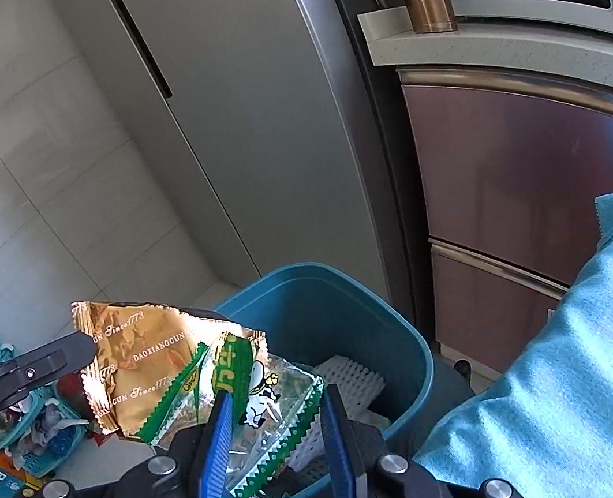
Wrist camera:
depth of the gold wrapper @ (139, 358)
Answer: 16.3 cm.
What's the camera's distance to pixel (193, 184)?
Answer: 101.3 cm.
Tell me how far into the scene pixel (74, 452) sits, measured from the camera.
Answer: 98.1 cm.
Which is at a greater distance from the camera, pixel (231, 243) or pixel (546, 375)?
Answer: Pixel (231, 243).
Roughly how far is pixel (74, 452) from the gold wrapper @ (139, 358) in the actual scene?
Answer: 134.7 cm.
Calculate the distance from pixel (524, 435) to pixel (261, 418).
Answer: 10.4 cm.
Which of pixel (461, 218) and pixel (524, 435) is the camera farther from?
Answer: Pixel (461, 218).
